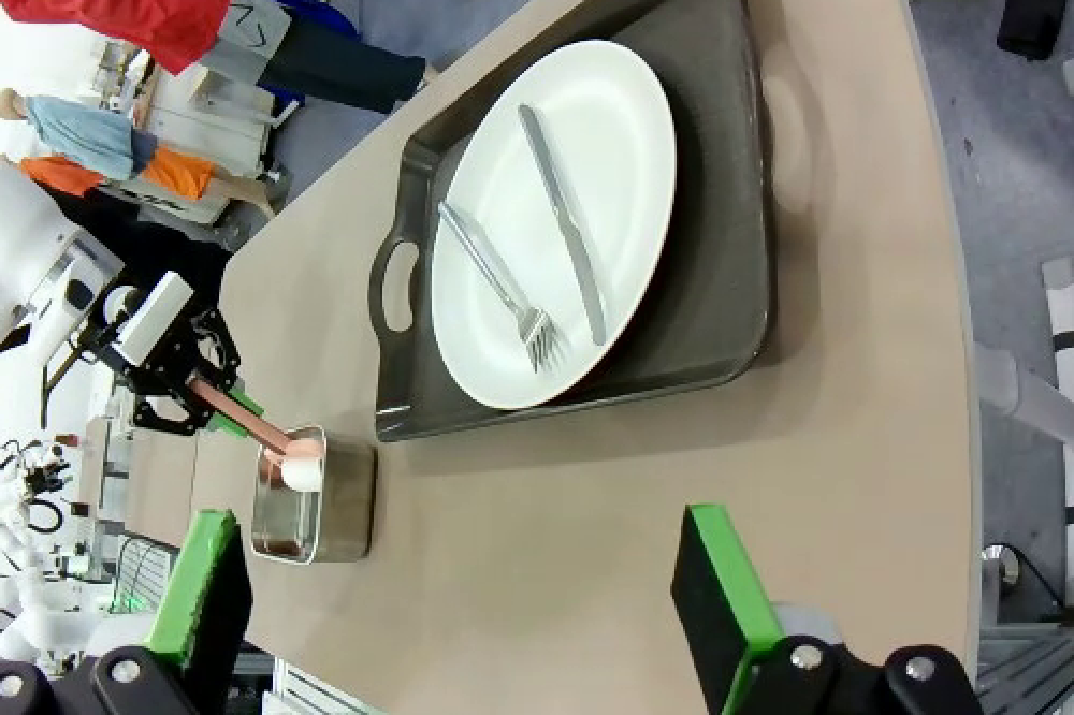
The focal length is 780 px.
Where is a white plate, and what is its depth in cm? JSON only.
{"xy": [598, 101], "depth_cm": 50.4}
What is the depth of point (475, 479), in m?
0.555
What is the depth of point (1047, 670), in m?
0.542
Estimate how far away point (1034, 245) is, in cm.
101.0
